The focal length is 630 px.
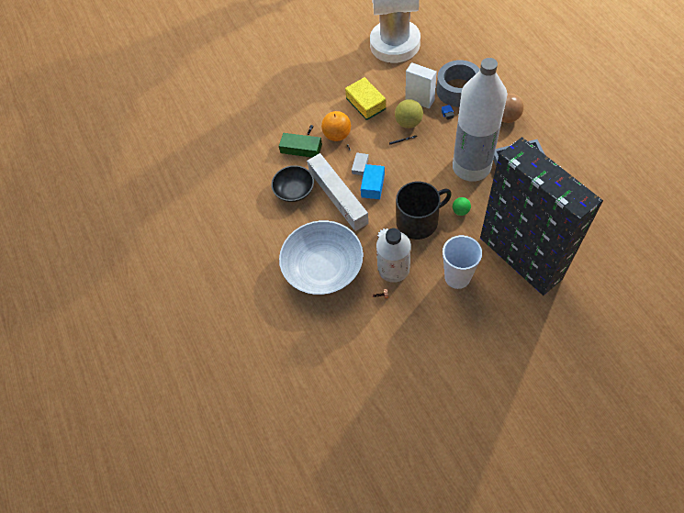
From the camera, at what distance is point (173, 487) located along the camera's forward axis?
1.15 m

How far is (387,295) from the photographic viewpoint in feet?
4.21

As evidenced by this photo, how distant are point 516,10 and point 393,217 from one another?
0.72 m

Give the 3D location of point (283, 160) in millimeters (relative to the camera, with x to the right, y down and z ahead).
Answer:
(-140, -230, 1494)

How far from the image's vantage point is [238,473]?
1.15m

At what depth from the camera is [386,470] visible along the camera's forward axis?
3.718 ft

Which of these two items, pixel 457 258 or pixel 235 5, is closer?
pixel 457 258

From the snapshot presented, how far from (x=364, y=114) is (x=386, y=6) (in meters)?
0.25

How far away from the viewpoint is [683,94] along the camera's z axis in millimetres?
1493

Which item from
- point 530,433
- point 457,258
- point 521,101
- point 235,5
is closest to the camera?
point 530,433

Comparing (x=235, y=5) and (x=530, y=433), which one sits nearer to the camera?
(x=530, y=433)

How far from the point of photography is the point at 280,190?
1.44 meters

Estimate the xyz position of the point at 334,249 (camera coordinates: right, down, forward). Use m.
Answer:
(-0.016, -0.016, 1.359)

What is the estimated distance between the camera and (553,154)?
56.69 inches

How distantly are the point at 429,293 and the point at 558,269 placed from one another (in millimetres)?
258

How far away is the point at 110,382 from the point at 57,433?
0.444 feet

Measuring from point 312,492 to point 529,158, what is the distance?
704 mm

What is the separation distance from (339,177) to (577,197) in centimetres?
54.0

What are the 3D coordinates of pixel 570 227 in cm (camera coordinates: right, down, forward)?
(38.2, -4.9, 105.4)

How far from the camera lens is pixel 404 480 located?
112.2 cm

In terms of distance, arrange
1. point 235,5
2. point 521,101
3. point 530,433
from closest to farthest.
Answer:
point 530,433, point 521,101, point 235,5

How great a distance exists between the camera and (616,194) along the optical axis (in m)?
1.38

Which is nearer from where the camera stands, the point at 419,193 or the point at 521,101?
the point at 419,193
